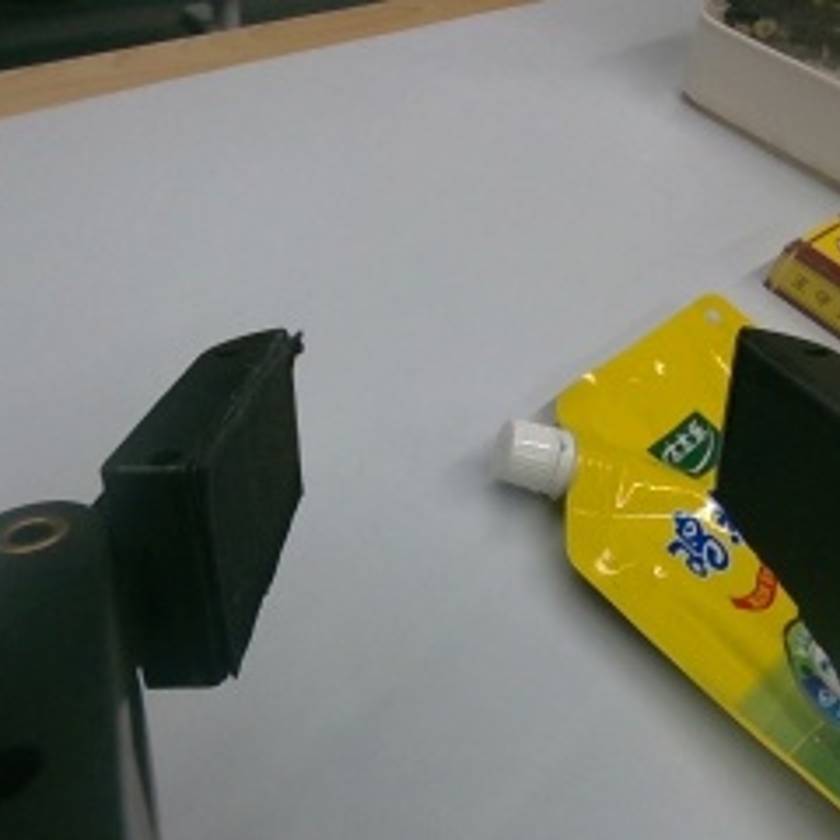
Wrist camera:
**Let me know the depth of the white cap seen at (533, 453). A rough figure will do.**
Roughly 23cm.

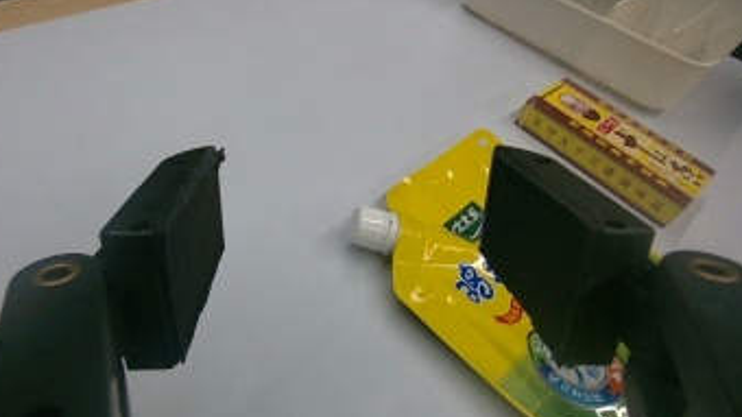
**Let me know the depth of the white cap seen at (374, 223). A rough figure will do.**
Roughly 23cm.

